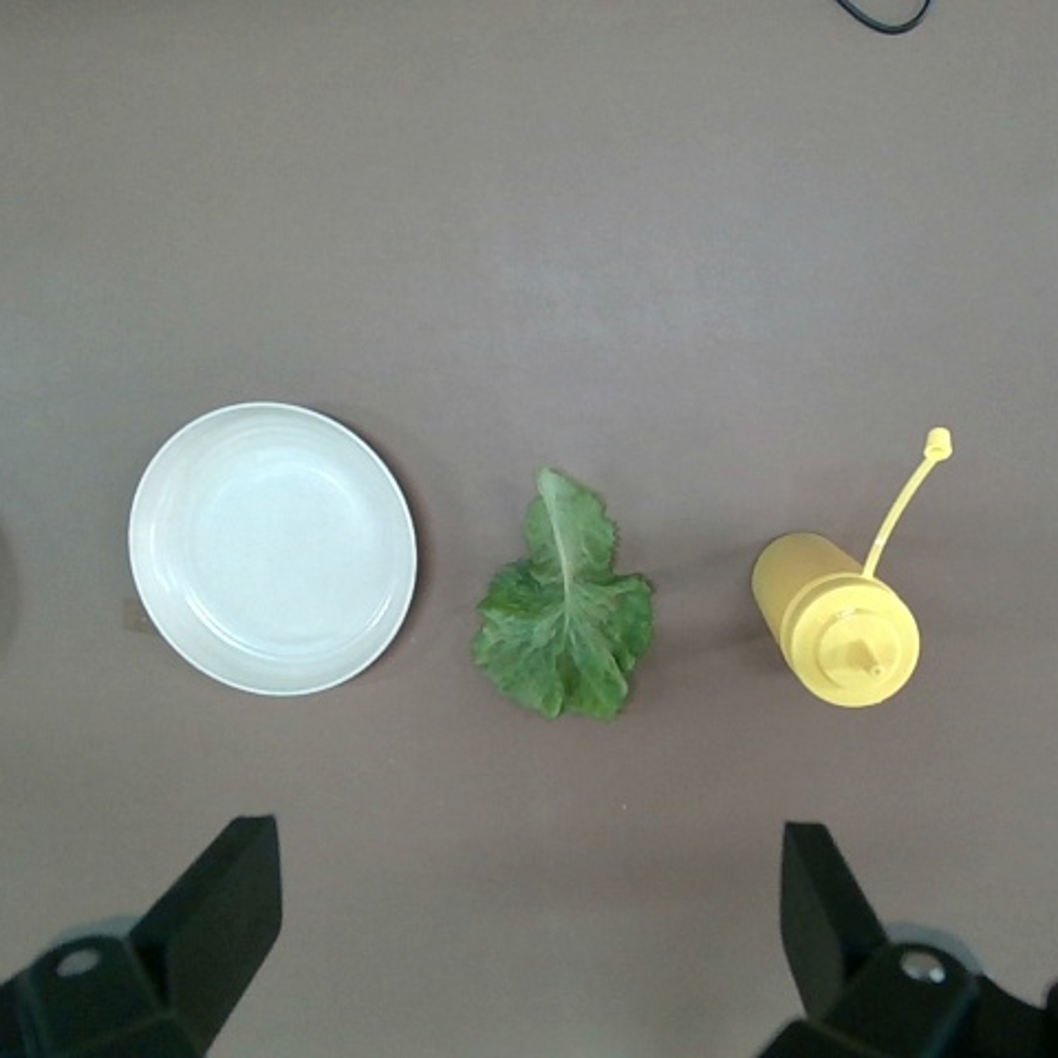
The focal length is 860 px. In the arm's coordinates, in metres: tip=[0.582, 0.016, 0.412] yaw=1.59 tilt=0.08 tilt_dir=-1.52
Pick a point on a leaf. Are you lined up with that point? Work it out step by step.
Leaf: pixel (563, 638)
Spot straight below the gripper: (624, 547)
Error right in the image: about -0.041 m
Error up in the image: about -0.058 m
Image right, in the arm's axes = (cos(yaw), sin(yaw)) = (cos(1.59), sin(1.59)) = (-0.019, 1.000)
Image up, in the arm's axes = (-sin(yaw), cos(yaw)) = (-1.000, -0.019)
Move = error right * image right + error up * image up = -0.041 * (-0.019, 1.000) + (-0.058) * (-1.000, -0.019) = (0.059, -0.040) m
Goal = tip + move = (0.582, 0.016) + (0.059, -0.040) = (0.641, -0.024) m
Distance to move = sqrt(0.059^2 + (-0.040)^2) = 0.071 m
Lined up (within 0.02 m)? 0.071 >= 0.02, so no
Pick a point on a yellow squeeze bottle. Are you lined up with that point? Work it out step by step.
Yellow squeeze bottle: pixel (847, 633)
Spot straight below the gripper: (624, 547)
Error right in the image: about 0.111 m
Error up in the image: about -0.018 m
Image right, in the arm's axes = (cos(yaw), sin(yaw)) = (cos(1.59), sin(1.59)) = (-0.019, 1.000)
Image up, in the arm's axes = (-sin(yaw), cos(yaw)) = (-1.000, -0.019)
Move = error right * image right + error up * image up = 0.111 * (-0.019, 1.000) + (-0.018) * (-1.000, -0.019) = (0.016, 0.111) m
Goal = tip + move = (0.582, 0.016) + (0.016, 0.111) = (0.598, 0.127) m
Distance to move = sqrt(0.016^2 + 0.111^2) = 0.112 m
Lined up (within 0.02 m)? 0.112 >= 0.02, so no
